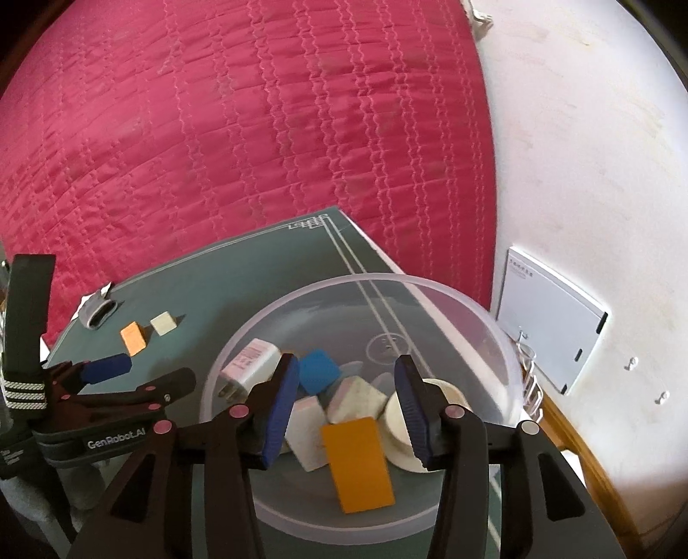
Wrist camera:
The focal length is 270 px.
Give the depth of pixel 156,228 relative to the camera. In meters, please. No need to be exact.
0.51
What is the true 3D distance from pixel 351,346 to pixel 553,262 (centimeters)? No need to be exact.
68
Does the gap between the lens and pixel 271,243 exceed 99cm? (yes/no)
No.
